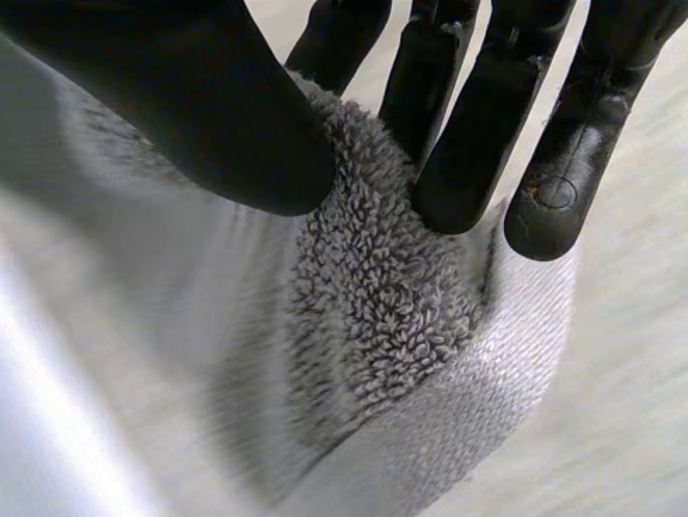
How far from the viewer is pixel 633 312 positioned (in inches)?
21.83

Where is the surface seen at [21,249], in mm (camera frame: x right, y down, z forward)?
(-383, -11, 671)

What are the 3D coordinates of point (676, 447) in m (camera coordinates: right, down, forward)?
(0.330, 0.188, 0.537)

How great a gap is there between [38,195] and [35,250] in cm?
6.6

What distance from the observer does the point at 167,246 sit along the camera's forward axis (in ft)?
2.107

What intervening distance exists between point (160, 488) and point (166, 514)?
29mm

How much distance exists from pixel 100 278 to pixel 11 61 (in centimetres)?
30.6

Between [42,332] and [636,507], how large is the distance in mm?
669

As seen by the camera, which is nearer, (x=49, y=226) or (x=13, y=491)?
(x=13, y=491)

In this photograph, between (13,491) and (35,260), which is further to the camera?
(35,260)

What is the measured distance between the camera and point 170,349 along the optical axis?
63.0 cm

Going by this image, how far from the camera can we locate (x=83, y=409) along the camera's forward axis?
0.632m

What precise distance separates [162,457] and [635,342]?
0.518 meters

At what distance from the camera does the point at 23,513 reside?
479 mm

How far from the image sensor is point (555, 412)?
1.832 ft

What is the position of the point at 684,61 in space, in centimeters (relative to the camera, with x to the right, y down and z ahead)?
(37.0, -21.4, 57.5)

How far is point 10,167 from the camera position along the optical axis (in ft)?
2.245

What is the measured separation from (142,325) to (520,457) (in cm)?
43.4

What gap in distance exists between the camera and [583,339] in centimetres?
56.0

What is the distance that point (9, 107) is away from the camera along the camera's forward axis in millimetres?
693
